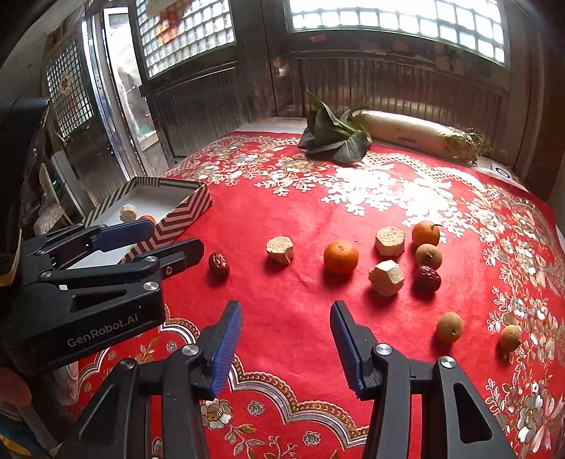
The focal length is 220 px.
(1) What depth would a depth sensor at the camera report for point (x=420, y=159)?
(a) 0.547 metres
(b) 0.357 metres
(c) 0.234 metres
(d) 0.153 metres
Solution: b
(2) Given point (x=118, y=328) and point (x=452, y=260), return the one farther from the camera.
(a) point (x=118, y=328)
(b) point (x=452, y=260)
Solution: b
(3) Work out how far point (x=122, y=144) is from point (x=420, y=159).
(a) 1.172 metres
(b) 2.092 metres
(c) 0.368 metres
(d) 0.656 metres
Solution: b
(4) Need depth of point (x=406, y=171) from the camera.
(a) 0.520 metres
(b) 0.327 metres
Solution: b
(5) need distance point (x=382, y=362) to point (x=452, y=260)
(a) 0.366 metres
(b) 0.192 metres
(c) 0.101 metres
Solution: b
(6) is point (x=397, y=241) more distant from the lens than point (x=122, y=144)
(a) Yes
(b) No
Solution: b
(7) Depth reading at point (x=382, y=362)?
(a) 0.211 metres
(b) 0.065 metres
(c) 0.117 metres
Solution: b
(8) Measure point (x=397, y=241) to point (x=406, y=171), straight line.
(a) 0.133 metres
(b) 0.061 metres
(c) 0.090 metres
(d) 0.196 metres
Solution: d
